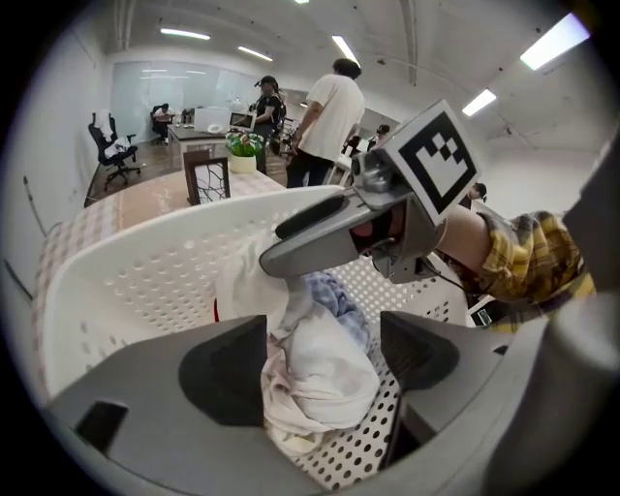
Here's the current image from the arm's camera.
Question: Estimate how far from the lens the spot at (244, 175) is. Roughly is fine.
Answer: 0.59m.

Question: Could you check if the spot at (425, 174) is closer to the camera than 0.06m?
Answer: No.

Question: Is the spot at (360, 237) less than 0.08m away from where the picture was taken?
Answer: No.

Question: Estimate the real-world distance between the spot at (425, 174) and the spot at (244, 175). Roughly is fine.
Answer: 0.70m.

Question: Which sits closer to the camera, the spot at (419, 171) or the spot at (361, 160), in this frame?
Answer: The spot at (419, 171).

